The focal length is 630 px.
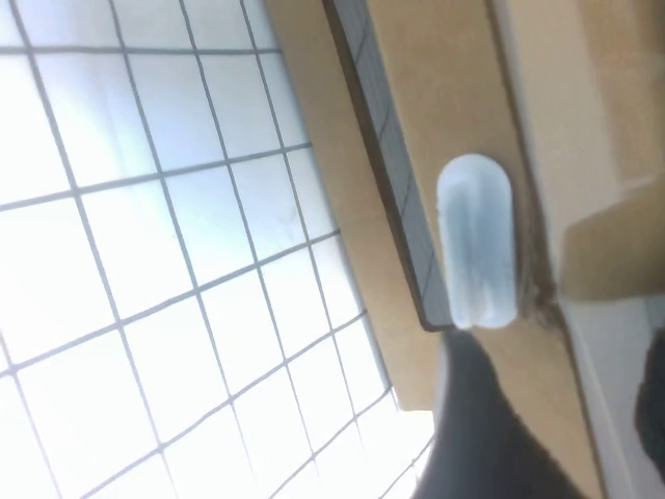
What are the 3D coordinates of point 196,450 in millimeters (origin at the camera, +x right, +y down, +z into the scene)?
(-50, 77, 249)

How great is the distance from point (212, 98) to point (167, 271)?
0.085m

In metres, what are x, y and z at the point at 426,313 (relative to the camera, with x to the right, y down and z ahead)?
(0.053, 0.030, 0.325)

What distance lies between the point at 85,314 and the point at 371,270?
0.160 metres

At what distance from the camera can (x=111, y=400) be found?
0.223 m

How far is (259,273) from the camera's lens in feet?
0.959

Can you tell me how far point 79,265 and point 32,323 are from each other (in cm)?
2.6

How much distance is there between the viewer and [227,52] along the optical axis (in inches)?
11.61

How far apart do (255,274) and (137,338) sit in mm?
70

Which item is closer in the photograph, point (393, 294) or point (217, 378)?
point (217, 378)

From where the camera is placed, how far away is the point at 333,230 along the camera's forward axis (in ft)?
1.124

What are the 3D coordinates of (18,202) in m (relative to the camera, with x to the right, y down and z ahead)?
(-0.100, -0.018, 0.206)

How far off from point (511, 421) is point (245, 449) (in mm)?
209

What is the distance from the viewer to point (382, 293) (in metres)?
0.337

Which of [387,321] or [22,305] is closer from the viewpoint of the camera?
[22,305]

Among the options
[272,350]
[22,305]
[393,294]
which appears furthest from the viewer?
[393,294]

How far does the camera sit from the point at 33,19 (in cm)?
21.8

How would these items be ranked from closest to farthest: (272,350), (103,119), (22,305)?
(22,305), (103,119), (272,350)

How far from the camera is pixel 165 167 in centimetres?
25.7

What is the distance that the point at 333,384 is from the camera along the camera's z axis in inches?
12.78

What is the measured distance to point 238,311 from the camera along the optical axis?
0.913ft

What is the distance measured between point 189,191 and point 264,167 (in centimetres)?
5.2
